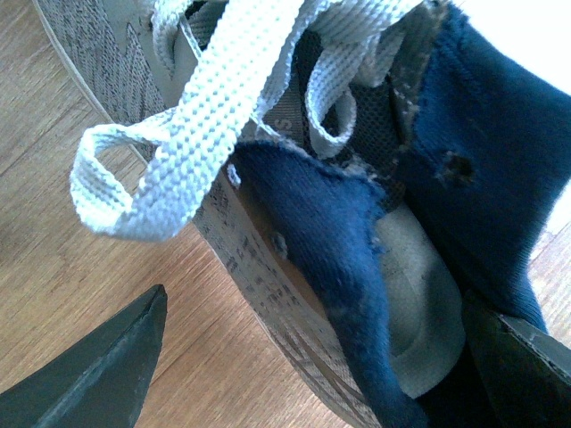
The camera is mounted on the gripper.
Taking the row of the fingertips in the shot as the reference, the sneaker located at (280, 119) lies above it.
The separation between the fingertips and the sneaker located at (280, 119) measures 0.053 meters.
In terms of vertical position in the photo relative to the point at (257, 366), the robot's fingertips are further up.
